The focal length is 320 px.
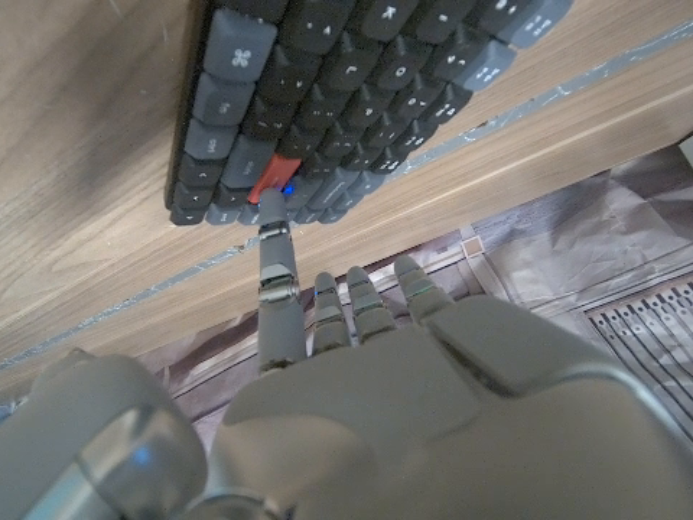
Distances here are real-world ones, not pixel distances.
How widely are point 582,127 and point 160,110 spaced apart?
31.2cm

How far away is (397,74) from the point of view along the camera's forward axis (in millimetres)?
120

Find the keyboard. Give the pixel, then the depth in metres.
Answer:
[352, 87], 0.117 metres

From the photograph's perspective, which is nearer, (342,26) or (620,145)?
(342,26)

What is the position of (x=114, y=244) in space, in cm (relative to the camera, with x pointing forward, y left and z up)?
(19.5, 15.3, 0.9)

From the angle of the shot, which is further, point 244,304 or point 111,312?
point 244,304

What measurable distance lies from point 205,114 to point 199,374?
21.04 inches

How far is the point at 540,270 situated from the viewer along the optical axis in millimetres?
476

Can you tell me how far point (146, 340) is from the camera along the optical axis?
50.2 centimetres

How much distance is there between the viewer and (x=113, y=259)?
212mm

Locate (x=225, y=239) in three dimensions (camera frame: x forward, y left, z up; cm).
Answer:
(24.7, 9.7, 1.5)

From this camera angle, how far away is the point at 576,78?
21.5 cm

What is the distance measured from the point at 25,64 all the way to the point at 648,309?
55.7 cm

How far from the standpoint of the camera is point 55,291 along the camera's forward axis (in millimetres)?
225

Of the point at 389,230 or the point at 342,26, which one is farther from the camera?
the point at 389,230

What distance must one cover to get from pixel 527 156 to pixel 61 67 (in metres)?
0.33

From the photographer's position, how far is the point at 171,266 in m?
0.26

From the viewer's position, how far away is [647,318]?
420mm
